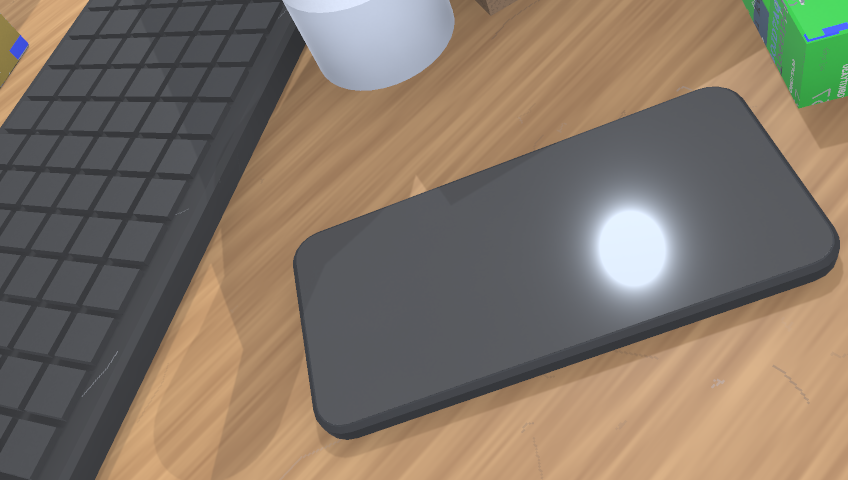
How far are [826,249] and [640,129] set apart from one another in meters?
0.067

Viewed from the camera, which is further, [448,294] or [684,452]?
[448,294]

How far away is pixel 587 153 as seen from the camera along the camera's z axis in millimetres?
248

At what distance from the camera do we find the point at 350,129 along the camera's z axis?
29.9cm

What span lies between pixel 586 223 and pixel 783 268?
55mm

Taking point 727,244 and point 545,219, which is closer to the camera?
point 727,244

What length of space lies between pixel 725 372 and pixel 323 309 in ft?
0.389

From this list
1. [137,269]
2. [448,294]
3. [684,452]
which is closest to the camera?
[684,452]

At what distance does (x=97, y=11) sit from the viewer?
37.0 cm

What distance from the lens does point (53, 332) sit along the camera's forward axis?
26.1 centimetres

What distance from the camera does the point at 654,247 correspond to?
0.222 metres

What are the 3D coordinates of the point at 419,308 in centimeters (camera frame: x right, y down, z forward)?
(-0.1, 2.1, 23.4)

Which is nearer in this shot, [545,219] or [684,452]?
[684,452]

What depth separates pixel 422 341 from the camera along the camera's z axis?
8.96 inches

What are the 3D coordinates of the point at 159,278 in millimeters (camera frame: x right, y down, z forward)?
(-90, 13, 265)

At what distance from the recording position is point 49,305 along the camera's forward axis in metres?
0.273

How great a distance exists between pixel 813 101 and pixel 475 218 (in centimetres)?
11.1

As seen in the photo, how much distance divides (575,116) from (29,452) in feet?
0.675

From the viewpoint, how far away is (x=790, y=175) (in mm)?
222

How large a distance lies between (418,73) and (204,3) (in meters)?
0.113

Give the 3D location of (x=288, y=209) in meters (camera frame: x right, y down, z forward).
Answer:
(-0.050, -0.011, 0.285)

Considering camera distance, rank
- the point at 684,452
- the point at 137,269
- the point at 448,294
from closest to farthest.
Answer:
the point at 684,452
the point at 448,294
the point at 137,269

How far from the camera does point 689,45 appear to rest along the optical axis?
0.891 ft
